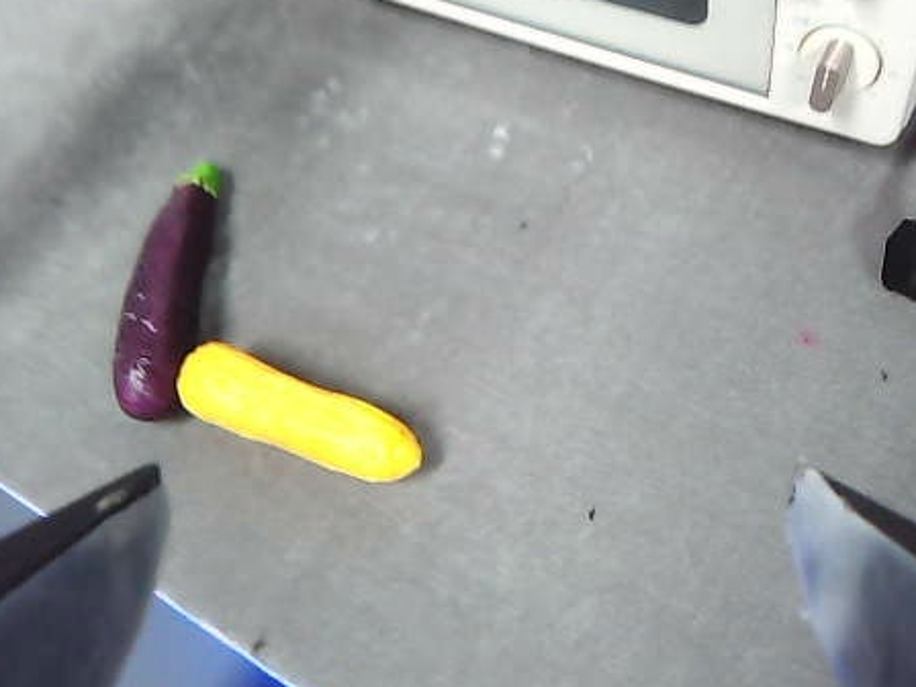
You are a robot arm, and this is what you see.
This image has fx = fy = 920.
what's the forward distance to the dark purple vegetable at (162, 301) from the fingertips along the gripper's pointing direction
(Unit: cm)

33.7 cm

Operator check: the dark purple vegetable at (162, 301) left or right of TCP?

left

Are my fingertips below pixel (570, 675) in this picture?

no

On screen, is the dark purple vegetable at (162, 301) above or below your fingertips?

above

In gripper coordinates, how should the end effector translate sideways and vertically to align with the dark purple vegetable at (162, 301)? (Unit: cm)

16.5 cm left / 9.8 cm down

